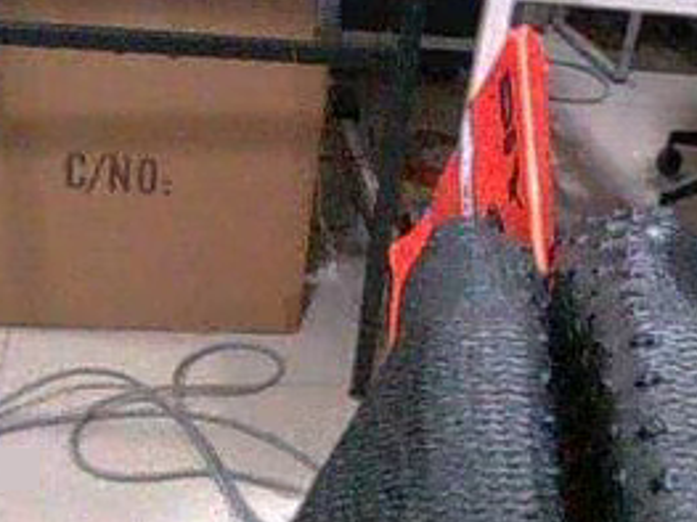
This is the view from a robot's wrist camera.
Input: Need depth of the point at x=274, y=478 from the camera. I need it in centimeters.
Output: 130.2
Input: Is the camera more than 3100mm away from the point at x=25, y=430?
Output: No
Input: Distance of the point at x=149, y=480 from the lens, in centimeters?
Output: 128.1
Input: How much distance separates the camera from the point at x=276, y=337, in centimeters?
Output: 153.4
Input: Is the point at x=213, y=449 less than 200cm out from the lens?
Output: Yes
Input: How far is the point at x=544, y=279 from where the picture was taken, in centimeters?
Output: 8.5
